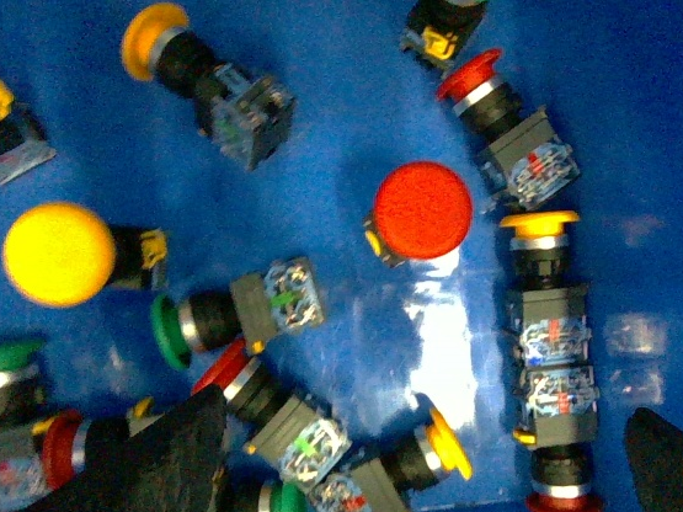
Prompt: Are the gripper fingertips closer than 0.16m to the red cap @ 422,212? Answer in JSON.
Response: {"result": true}

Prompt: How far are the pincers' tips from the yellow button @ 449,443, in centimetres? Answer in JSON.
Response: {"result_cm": 13.6}

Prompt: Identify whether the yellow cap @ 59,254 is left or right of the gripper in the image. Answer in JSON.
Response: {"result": "left"}

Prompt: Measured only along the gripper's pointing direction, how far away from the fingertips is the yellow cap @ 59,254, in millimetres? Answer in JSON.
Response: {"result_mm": 86}

